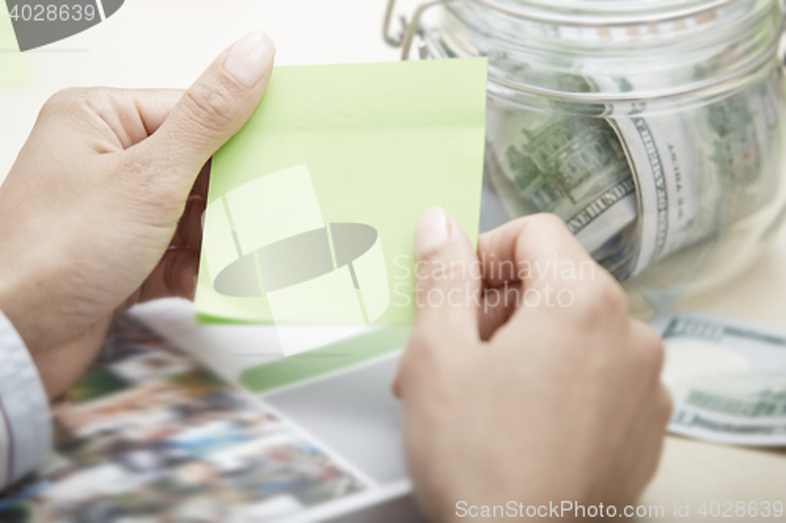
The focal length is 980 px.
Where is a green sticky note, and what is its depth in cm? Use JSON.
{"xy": [338, 190], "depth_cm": 26.8}
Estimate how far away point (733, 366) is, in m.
0.27
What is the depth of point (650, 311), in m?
0.29
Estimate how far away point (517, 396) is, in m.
0.22
